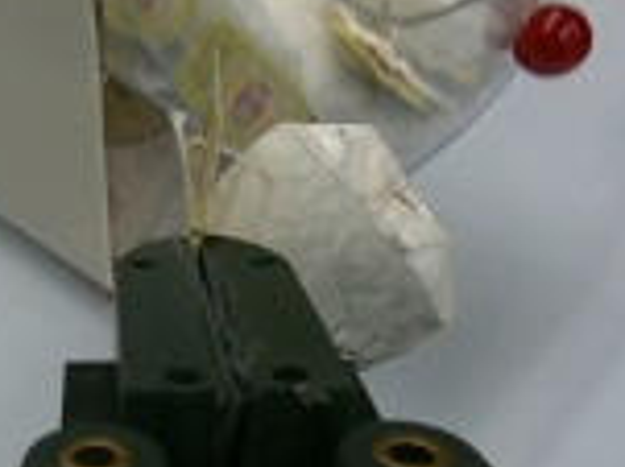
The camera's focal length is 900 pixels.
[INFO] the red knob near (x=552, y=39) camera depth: 22 cm.
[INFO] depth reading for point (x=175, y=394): 8 cm.
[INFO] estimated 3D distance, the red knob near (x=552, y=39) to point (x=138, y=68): 10 cm.
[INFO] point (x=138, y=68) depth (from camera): 23 cm.
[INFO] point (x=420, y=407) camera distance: 30 cm.
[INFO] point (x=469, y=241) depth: 35 cm.
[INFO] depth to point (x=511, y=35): 23 cm.
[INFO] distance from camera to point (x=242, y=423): 8 cm.
